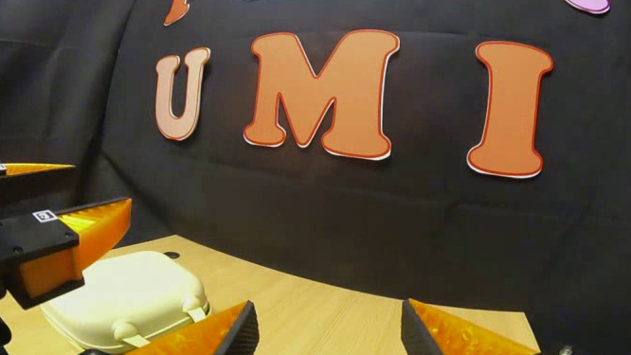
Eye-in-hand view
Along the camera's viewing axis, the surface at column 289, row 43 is six hundred forty-two millimetres out.
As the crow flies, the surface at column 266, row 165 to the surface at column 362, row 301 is four hundred twenty-eight millimetres.
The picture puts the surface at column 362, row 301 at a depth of six hundred fifty-five millimetres.
